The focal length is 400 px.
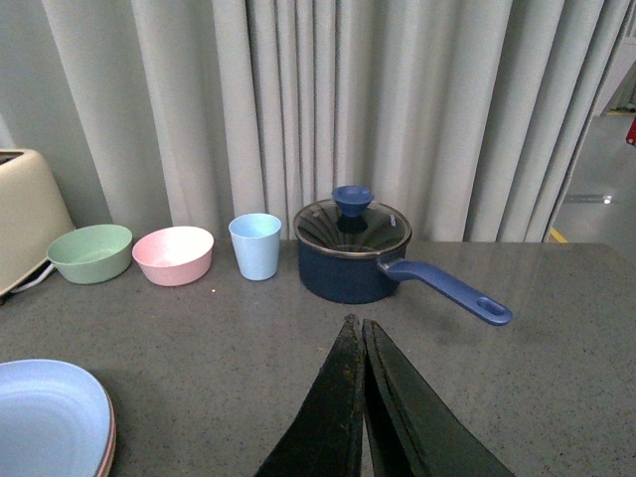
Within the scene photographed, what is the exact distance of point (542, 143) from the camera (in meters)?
0.608

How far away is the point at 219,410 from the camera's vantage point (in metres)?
0.397

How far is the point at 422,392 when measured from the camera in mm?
73

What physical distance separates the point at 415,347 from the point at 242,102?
0.409 metres

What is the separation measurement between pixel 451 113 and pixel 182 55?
40.8cm

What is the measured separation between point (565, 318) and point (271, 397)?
40.5 cm

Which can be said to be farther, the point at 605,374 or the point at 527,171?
the point at 527,171

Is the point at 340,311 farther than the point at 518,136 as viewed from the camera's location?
No

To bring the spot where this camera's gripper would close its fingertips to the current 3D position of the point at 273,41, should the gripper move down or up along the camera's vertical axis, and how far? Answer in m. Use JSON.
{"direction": "up", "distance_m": 0.294}

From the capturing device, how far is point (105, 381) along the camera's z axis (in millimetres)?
430

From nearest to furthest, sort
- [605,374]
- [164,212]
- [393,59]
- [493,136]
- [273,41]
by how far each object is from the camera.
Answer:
1. [605,374]
2. [273,41]
3. [393,59]
4. [493,136]
5. [164,212]

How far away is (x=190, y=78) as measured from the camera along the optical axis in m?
0.572

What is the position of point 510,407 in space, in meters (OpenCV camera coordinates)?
(0.198, 0.170, 0.406)

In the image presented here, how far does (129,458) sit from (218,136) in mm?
462

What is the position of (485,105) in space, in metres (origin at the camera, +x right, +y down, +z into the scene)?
(0.243, -0.200, 0.572)

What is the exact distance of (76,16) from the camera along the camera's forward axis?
20.36 inches

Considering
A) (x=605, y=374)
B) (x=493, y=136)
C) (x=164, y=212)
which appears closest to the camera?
(x=605, y=374)

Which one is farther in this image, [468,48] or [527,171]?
[527,171]

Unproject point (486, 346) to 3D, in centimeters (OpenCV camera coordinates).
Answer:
(20.6, 12.6, 48.2)

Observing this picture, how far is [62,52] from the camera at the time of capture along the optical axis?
53.0 cm

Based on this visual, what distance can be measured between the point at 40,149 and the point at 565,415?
2.636 ft

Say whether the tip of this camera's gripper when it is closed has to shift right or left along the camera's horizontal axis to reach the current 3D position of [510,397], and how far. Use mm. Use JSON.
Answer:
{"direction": "right", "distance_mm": 196}

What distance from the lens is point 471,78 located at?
562 millimetres

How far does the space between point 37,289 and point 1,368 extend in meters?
0.207

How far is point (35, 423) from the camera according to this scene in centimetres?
37.0

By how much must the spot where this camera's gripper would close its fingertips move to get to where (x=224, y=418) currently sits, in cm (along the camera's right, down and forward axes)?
(-10.1, 15.1, 28.8)

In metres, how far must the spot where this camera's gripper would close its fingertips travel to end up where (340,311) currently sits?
0.441
